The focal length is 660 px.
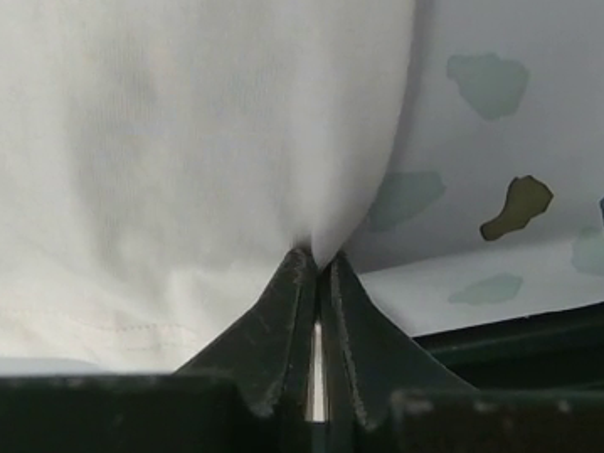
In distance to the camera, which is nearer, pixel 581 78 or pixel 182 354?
pixel 581 78

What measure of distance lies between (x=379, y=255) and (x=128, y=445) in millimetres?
116

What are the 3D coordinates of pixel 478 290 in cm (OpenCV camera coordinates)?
(4.0, 1.5, 15.1)

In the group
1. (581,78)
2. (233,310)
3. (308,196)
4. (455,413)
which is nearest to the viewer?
(455,413)

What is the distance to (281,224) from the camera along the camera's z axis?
0.446 feet

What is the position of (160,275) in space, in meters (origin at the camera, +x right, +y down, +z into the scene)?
(-0.032, 0.011, 0.155)

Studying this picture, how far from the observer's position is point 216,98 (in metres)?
0.116

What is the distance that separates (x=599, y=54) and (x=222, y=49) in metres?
0.061

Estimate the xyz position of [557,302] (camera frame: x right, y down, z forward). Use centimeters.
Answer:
(5.9, 1.7, 15.1)

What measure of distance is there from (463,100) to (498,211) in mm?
29

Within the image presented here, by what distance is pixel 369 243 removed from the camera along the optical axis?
14.4 centimetres

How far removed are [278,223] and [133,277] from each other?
4.2 cm

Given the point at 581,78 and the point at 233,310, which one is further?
the point at 233,310

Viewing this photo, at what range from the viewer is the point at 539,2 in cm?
9.7

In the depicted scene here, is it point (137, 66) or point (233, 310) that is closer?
point (137, 66)

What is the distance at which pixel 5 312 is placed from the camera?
0.577 ft

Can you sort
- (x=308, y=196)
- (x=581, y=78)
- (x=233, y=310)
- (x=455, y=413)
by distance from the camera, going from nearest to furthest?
(x=455, y=413), (x=581, y=78), (x=308, y=196), (x=233, y=310)

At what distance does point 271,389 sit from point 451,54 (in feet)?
0.205

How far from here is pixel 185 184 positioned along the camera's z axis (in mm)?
133

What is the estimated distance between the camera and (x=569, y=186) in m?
0.124

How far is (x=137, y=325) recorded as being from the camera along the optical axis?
17.2 cm

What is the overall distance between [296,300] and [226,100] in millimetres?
37

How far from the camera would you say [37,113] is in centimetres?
12.5
